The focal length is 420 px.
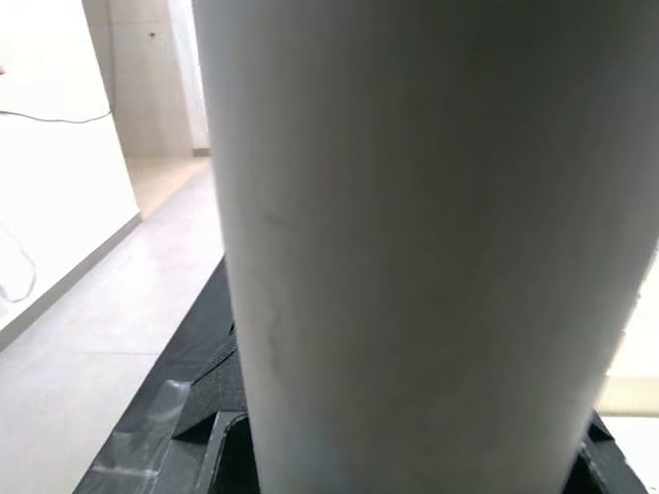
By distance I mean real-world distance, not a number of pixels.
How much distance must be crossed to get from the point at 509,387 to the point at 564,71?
0.04 metres

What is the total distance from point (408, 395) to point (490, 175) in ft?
0.09

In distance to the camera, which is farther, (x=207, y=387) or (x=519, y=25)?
(x=207, y=387)

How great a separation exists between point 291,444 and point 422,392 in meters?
0.02

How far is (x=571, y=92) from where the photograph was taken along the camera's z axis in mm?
41

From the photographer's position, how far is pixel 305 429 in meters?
0.06

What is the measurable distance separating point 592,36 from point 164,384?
311 mm

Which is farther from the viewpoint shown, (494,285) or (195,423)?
(195,423)

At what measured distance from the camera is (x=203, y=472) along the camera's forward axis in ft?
0.20

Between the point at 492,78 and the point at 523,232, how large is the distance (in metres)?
0.02

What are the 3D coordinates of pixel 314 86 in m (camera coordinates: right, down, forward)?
(-0.002, -0.016, 0.043)

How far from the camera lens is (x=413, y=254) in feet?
0.15

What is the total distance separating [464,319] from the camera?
0.05 metres

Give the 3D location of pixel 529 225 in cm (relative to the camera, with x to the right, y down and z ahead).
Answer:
(2.1, -0.2, 4.4)

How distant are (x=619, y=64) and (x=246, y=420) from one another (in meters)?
0.07

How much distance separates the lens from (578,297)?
48 mm

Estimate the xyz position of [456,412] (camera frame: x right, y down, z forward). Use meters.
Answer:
(0.016, 0.021, 0.052)

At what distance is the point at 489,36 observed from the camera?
3.8 centimetres

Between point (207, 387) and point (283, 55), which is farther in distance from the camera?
point (207, 387)

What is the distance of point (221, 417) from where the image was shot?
0.07 meters

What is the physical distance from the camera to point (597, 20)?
0.127 feet
